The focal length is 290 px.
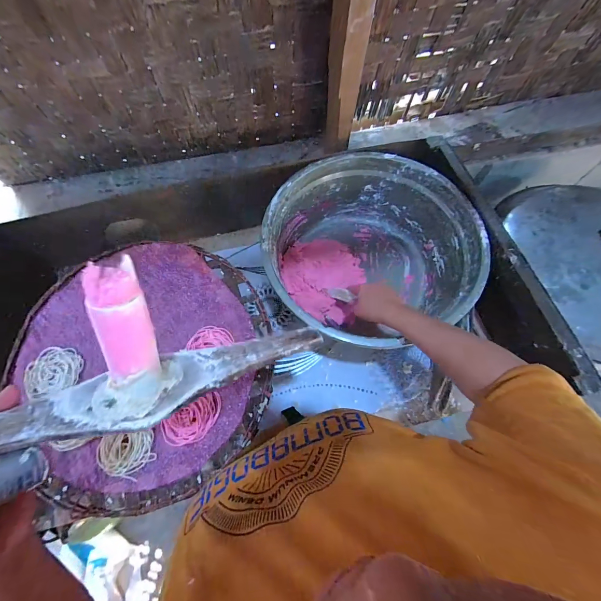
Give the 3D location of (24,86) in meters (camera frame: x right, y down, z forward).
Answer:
(-0.485, -0.376, 0.486)

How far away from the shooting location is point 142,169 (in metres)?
0.69

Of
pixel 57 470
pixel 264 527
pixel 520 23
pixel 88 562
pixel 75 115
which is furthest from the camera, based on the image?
pixel 88 562

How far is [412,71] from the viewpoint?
65.4cm

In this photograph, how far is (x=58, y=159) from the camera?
0.65 metres

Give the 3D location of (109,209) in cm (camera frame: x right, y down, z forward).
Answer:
(-42.2, -20.3, 62.5)

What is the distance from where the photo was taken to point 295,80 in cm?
58.9

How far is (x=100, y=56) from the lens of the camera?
0.47 metres

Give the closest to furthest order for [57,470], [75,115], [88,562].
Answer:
1. [57,470]
2. [75,115]
3. [88,562]

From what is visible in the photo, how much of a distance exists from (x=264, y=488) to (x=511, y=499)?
0.650 feet

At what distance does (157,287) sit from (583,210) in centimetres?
93.8

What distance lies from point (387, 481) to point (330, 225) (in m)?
0.63

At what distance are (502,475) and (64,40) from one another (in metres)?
0.77

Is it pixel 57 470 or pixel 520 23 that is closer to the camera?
pixel 57 470

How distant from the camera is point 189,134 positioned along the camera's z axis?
25.58 inches

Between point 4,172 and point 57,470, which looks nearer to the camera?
point 57,470

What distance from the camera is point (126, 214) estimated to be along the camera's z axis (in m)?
0.66

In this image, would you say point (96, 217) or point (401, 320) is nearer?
point (401, 320)

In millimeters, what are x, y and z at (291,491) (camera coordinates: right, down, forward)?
(-9, 172, 269)

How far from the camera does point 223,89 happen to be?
1.879 feet

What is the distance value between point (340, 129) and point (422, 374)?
546mm

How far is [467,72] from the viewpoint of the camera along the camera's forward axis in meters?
0.69

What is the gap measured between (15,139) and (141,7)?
403mm
